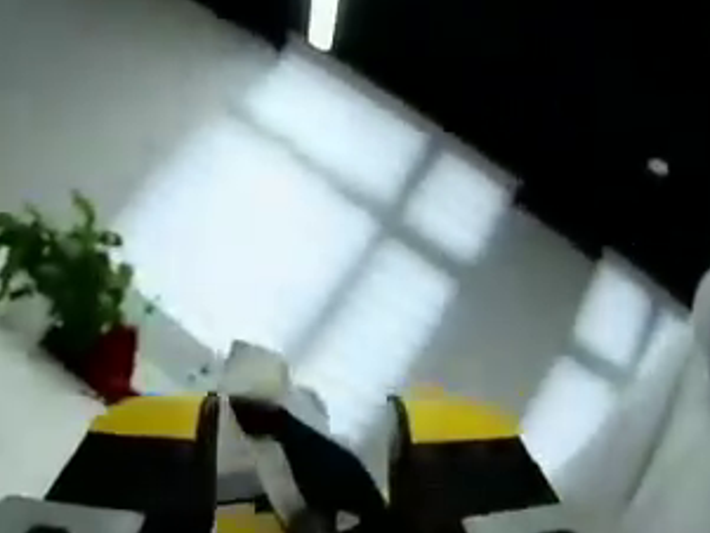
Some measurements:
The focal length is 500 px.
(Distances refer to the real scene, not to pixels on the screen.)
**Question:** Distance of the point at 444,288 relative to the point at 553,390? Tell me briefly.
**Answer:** Close to 0.92 meters.

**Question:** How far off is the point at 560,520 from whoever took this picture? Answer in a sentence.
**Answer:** I'd say 0.06 meters.

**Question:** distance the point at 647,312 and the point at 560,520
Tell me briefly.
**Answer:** About 3.49 meters.

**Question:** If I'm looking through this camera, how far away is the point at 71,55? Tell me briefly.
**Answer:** Depth: 2.58 meters.

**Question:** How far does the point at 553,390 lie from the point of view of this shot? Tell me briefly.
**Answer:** Depth: 2.74 meters.

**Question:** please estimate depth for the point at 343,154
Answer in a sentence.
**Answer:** I'd say 2.81 meters.

